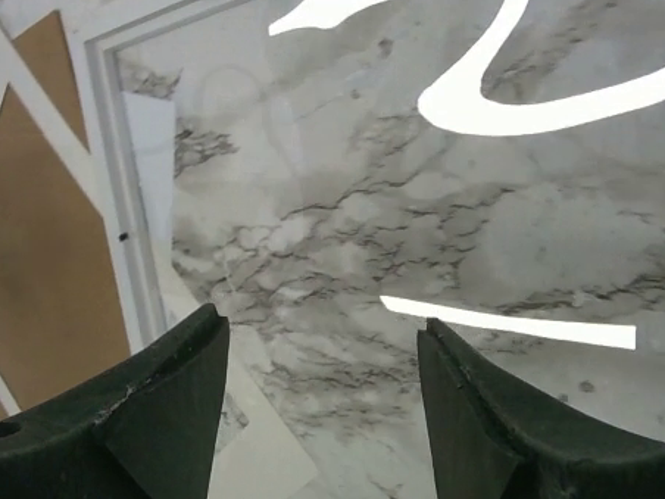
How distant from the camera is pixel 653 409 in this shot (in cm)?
21.9

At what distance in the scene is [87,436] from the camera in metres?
0.076

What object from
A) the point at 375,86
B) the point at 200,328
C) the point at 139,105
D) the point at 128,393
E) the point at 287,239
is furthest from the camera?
the point at 139,105

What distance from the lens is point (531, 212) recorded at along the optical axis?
0.230m

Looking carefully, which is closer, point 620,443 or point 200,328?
point 620,443

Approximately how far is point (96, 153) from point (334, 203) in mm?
188

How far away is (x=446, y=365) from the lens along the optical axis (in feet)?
0.353

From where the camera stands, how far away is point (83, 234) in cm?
41.1

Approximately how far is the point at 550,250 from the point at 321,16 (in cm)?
14.7

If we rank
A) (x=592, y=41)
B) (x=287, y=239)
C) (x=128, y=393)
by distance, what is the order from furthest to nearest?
(x=287, y=239) → (x=592, y=41) → (x=128, y=393)

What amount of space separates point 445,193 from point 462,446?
0.167m

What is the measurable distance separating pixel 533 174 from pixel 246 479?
0.866 ft

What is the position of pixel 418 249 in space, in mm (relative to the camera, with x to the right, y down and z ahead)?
(39, 0, 264)

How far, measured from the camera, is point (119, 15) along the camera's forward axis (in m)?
0.343

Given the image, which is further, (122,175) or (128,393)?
(122,175)

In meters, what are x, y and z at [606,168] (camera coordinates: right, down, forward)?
(0.102, -0.030, 0.211)

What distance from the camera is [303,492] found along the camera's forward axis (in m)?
0.340

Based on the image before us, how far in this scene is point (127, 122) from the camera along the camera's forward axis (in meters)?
0.361

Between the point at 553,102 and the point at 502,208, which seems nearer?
the point at 553,102

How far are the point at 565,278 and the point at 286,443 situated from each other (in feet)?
0.639

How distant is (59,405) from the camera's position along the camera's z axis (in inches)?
3.54

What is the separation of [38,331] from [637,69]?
46.7 cm

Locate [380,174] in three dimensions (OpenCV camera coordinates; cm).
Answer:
(2.2, -3.5, 26.7)
